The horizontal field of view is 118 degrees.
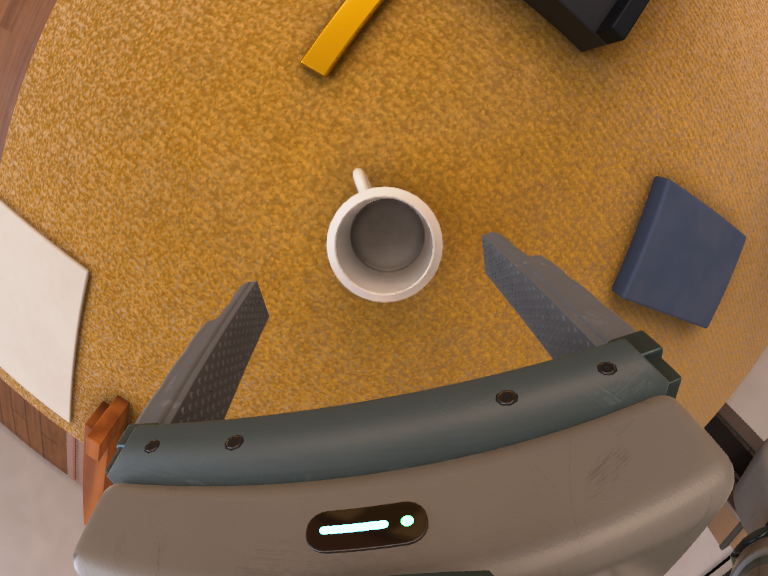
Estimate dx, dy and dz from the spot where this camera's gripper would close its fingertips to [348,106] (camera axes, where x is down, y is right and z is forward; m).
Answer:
(-0.136, -0.021, 0.059)

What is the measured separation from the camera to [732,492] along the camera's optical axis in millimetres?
481

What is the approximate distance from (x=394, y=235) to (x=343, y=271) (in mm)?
85

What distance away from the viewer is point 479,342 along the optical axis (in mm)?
356

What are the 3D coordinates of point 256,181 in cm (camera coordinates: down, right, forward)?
(-8.8, -10.5, 28.6)

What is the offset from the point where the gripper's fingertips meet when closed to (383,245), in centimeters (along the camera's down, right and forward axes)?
(-2.9, 0.7, 9.9)

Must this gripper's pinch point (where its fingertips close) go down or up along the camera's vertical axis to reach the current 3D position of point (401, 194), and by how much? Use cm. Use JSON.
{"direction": "up", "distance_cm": 5.1}

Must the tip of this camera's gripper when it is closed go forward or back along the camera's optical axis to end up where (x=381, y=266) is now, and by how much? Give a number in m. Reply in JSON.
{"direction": "forward", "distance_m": 0.101}

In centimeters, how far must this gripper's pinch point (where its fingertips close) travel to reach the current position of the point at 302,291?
13.6

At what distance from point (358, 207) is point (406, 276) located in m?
0.063

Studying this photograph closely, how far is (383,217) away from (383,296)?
90 mm

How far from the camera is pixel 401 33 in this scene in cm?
24.5

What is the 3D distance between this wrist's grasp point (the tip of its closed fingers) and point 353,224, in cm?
10.5

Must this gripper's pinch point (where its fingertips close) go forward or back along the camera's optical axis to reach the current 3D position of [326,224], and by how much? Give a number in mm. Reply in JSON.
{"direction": "forward", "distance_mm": 96}

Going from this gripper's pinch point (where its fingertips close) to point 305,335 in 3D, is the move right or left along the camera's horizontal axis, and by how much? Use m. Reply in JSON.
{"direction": "left", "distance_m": 0.067}

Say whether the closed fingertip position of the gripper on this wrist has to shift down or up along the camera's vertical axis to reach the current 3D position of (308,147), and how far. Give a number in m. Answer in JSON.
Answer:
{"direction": "up", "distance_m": 0.105}

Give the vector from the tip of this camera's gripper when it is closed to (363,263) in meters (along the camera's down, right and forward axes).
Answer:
(-0.014, -0.010, 0.099)

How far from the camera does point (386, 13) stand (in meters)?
0.238

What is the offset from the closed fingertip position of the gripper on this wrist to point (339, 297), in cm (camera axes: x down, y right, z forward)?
(1.5, -3.3, 12.2)

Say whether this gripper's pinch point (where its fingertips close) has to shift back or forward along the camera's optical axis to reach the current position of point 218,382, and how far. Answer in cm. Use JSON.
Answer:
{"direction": "back", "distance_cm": 7.3}
